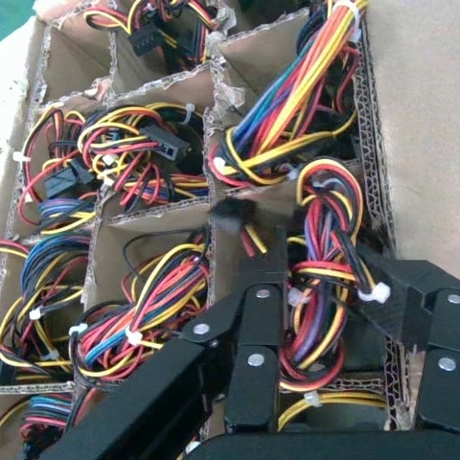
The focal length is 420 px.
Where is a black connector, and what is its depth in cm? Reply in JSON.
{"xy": [148, 40], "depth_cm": 28.9}
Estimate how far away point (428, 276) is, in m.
0.131
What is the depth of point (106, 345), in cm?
19.3
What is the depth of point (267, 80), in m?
0.257
